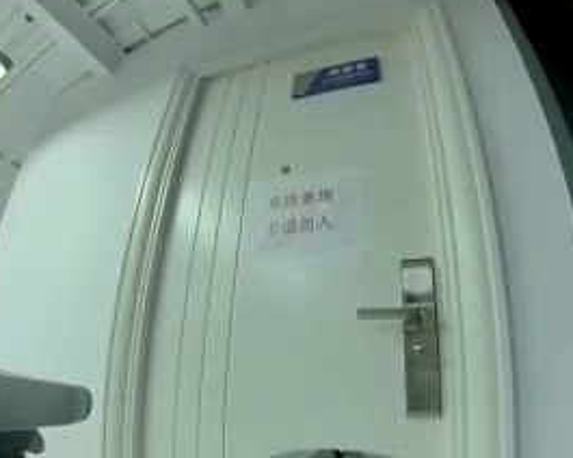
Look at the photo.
How do the surface at [470, 29] and the surface at [472, 407] compare, which is closer to the camera? the surface at [472, 407]
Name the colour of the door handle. The door handle is silver.
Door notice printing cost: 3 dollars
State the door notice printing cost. The door notice printing cost is 3 dollars.
Taking the blue sign located at [347, 74] as the reference, how far behind it is the surface at [143, 128] in depth (cm)? 32.7 cm
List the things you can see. A door, a metal handle, a sign, a paper notice with Chinese text, walls and part of the ceiling are in view.
Find which of the surface at [299, 74] and the surface at [126, 24] lies farther from the camera. the surface at [126, 24]
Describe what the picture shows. The picture shows a closed pale door with a metal lever handle, a small sign near the top and a printed Chinese notice below it, seen from a low, tilted angle.
Work out how far the surface at [232, 329] is from the camera's viewpoint. Report lengths in cm. 81.9 cm
